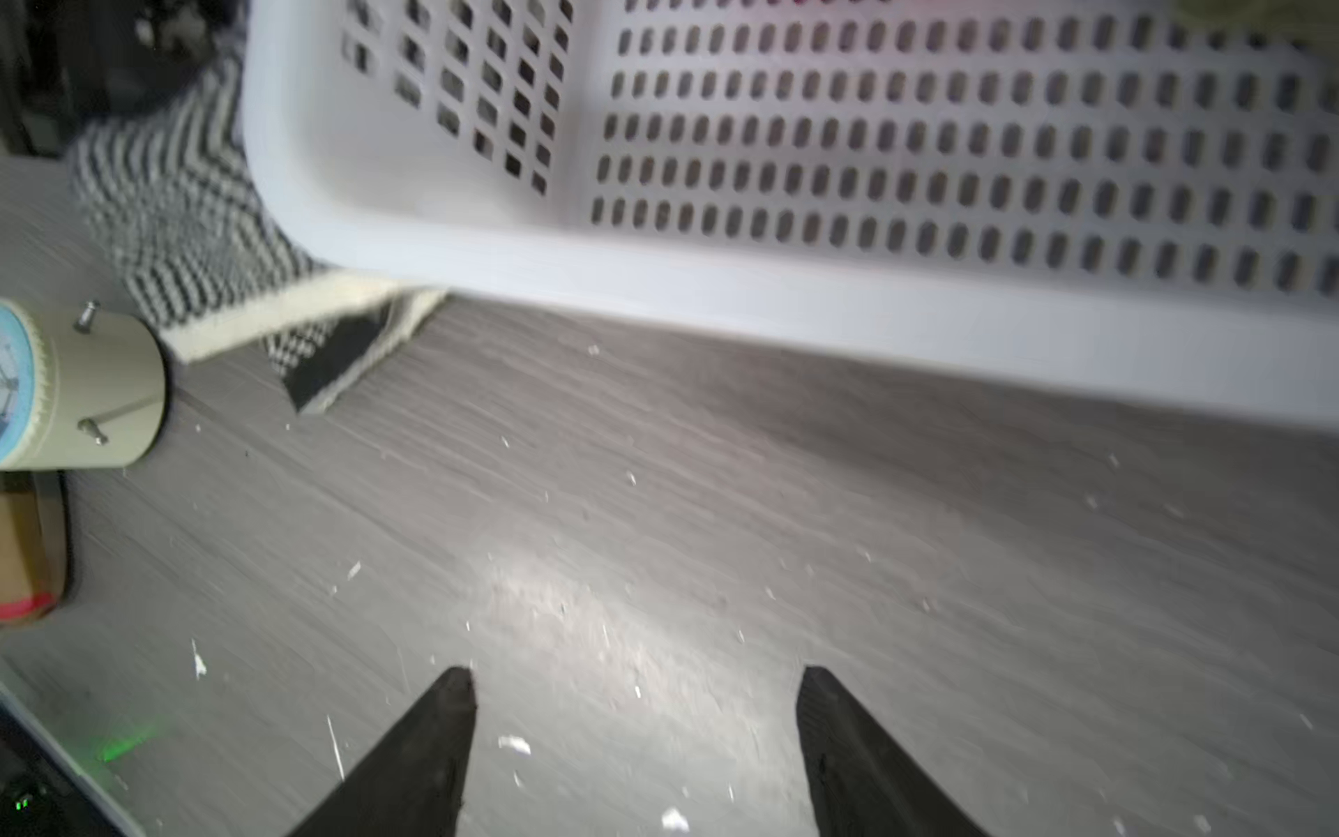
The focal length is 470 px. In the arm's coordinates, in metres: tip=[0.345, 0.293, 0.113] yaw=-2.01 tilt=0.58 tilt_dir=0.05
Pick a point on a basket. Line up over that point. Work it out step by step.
Basket: pixel (1025, 190)
Going straight down, the gripper lands at: (728, 567)
Gap right in the picture ≈ 0.099 m
Gap up in the picture ≈ 0.124 m
Picture right, in the arm's axes = (cos(yaw), sin(yaw)) = (cos(-2.01), sin(-2.01)) = (-0.425, -0.905)
Picture up, in the arm's axes = (-sin(yaw), cos(yaw)) = (0.905, -0.425)
Move = gap right · picture right + gap up · picture up = 0.099 · (-0.425, -0.905) + 0.124 · (0.905, -0.425) = (0.070, -0.142) m
Goal = tip + move = (0.345, 0.293) + (0.070, -0.142) = (0.415, 0.151) m
Distance to move = √(0.070² + (-0.142)²) = 0.158 m
Lined up to begin with (within 0.02 m)? 0.158 ≥ 0.02, so no
